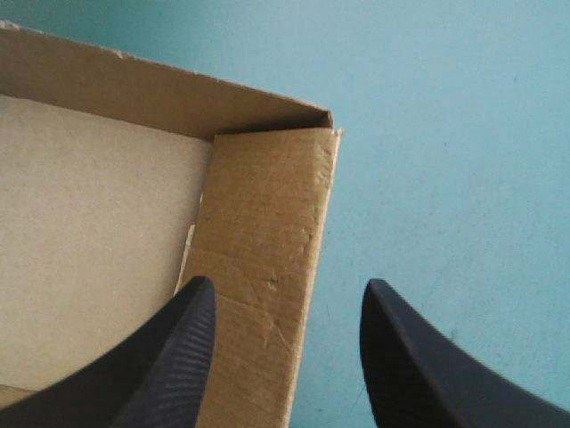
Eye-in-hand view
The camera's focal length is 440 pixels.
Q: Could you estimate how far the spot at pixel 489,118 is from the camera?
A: approx. 35.3cm
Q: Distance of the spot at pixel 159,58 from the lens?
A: approx. 31.2cm
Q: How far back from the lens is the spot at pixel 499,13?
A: approx. 37.0cm
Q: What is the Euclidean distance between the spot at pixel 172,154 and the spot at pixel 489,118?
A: approx. 24.7cm
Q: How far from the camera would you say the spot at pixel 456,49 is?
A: approx. 35.8cm
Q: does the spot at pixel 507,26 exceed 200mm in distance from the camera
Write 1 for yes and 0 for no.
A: 1
